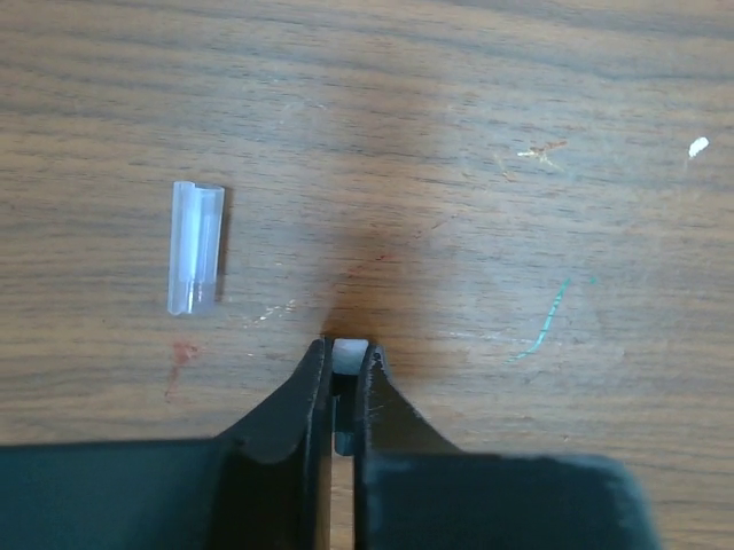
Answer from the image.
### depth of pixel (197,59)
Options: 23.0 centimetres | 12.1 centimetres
12.1 centimetres

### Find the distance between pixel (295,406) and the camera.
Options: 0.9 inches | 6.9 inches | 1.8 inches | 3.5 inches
3.5 inches

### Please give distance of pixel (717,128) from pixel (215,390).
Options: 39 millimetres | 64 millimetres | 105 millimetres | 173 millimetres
173 millimetres

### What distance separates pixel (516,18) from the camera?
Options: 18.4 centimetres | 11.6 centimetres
11.6 centimetres

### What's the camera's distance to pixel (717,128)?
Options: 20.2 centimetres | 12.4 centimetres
12.4 centimetres

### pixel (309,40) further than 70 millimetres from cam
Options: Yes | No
Yes

